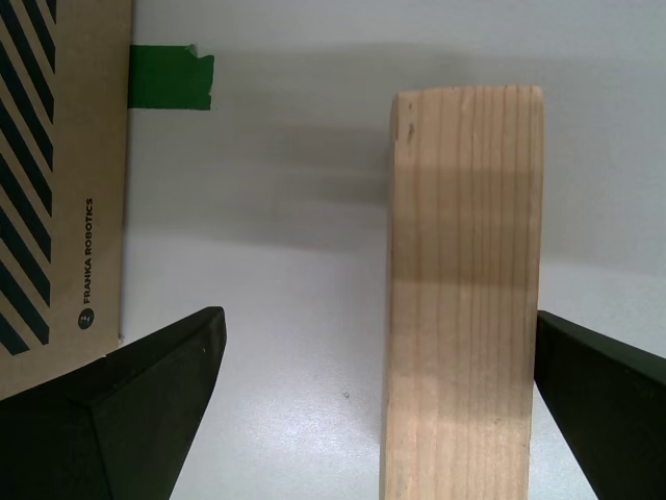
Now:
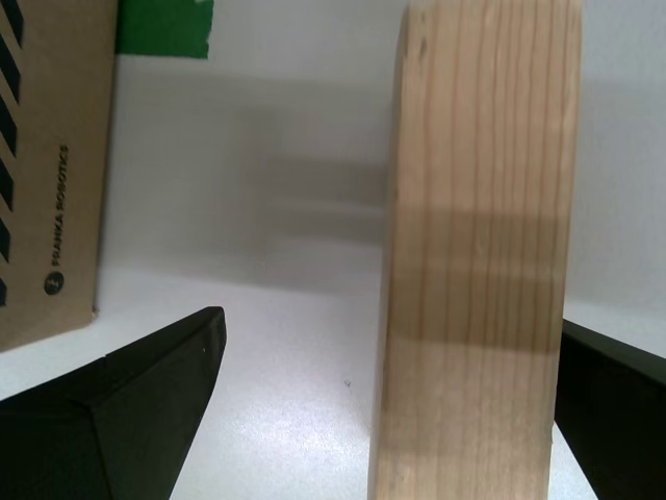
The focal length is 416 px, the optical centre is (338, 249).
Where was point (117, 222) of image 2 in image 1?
[136, 258]
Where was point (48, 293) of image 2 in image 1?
[81, 327]
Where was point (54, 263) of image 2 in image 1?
[85, 301]
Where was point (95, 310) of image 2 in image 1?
[120, 337]
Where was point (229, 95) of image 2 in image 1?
[231, 141]
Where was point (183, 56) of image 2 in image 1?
[188, 108]
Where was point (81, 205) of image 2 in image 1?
[105, 247]
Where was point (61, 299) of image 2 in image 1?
[92, 331]
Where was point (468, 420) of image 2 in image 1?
moved
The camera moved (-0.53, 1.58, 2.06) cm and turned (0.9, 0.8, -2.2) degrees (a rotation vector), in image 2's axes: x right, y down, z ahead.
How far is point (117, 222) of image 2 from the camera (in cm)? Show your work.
Match in image 1: (136, 258)
Lens distortion: small
Corrected for the turn = (136, 258) rotated by (-0.9, -0.8, 2.2) degrees = (128, 257)
Shift in y = 257 - 222 = 35 px
Pixels from centre = 257 - 249 = 8 px
Depth = (focal length × move down - pixels from centre × move ahead) / shift = (416 × 1.58 - 8 × 2.06) / 35 = (657.28 - 16.48) / 35 = 640.8 / 35 = 18.3 cm
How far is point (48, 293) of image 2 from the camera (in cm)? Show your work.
Match in image 1: (81, 327)
Lens distortion: small
Corrected for the turn = (81, 327) rotated by (-0.9, -0.8, 2.2) degrees = (69, 324)
Shift in y = 324 - 293 = 31 px
Pixels from centre = 324 - 249 = 75 px
Depth = (focal length × move down - pixels from centre × move ahead) / shift = (416 × 1.58 - 75 × 2.06) / 31 = (657.28 - 154.5) / 31 = 502.78 / 31 = 16.2 cm
